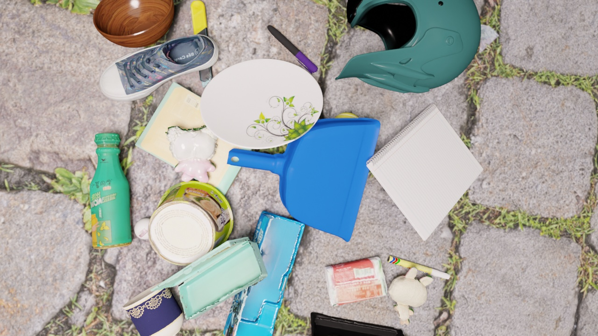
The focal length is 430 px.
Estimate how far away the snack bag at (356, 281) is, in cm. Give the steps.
Edges: (327, 287), (384, 275)
Actual span ≈ 11.5 cm
Span in pixels = sqrt((384 - 327)^2 + (287 - 275)^2) = 58 px
Distance from the camera = focal length * actual span / span in pixels = 430 * 11.5 / 58 = 85.3 cm
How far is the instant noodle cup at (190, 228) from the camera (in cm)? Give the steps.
Edges: (148, 223), (233, 222)
Actual span ≈ 15.3 cm
Span in pixels = sqrt((233 - 148)^2 + (223 - 222)^2) = 85 px
Distance from the camera = focal length * actual span / span in pixels = 430 * 15.3 / 85 = 77.4 cm
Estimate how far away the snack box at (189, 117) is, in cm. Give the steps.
Edges: (152, 115), (240, 168)
Actual span ≈ 19.8 cm
Span in pixels = sqrt((240 - 152)^2 + (168 - 115)^2) = 103 px
Distance from the camera = focal length * actual span / span in pixels = 430 * 19.8 / 103 = 82.7 cm
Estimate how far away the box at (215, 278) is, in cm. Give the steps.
Edges: (149, 290), (267, 274)
Actual span ≈ 20.0 cm
Span in pixels = sqrt((267 - 149)^2 + (290 - 274)^2) = 119 px
Distance from the camera = focal length * actual span / span in pixels = 430 * 20.0 / 119 = 72.3 cm
